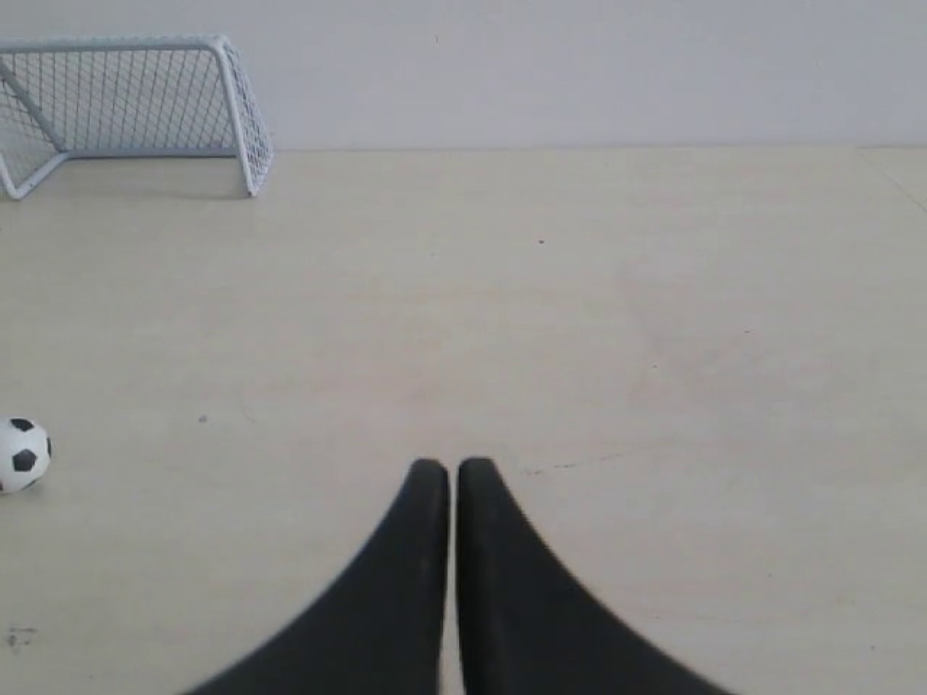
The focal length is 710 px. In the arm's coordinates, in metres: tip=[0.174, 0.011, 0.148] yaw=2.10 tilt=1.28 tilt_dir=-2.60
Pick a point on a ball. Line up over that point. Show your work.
Ball: at (22, 456)
Spot straight below the gripper: below the image
Gap right in the image ~ -0.200 m
Gap up in the image ~ 0.146 m
Image right, in the arm's axes = (cos(yaw), sin(yaw)) = (cos(2.10), sin(2.10)) = (-0.505, 0.863)
Image up, in the arm's axes = (-sin(yaw), cos(yaw)) = (-0.863, -0.505)
Move = gap right * image right + gap up * image up = -0.200 * (-0.505, 0.863) + 0.146 * (-0.863, -0.505) = (-0.025, -0.246) m
Goal = tip + move = (0.174, 0.011) + (-0.025, -0.246) = (0.149, -0.235) m
Length of the move = sqrt((-0.025)**2 + (-0.246)**2) = 0.247 m
Lined up before the move (within 0.02 m)? 0.247 >= 0.02, so no
